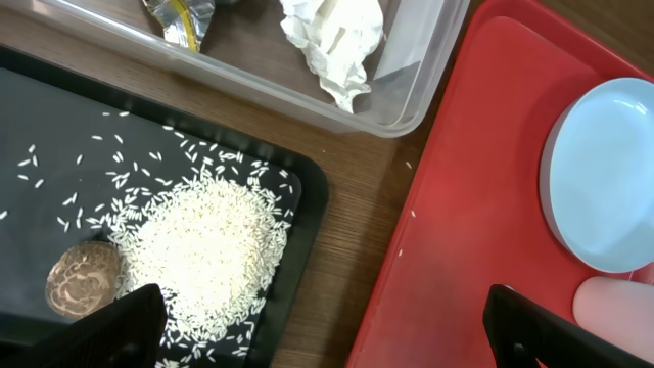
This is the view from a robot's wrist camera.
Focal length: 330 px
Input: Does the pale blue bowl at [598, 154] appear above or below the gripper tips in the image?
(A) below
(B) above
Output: B
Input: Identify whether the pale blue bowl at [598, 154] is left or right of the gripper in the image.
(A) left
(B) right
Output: B
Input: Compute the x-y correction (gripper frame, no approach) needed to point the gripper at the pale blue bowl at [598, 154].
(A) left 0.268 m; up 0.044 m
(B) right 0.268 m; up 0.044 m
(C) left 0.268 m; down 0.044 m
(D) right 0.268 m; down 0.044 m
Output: D
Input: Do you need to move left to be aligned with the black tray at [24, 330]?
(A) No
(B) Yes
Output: B
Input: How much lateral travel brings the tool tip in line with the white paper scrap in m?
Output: Right 0.004 m
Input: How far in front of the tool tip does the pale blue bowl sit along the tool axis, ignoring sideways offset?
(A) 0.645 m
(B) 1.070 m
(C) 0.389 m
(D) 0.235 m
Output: D
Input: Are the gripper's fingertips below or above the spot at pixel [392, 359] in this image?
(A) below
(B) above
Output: B
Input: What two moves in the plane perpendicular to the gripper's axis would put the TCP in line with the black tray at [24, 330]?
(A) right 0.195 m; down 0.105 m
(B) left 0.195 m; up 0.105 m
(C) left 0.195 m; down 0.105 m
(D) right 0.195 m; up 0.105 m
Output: C
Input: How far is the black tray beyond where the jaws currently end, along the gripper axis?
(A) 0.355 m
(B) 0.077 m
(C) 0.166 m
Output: B
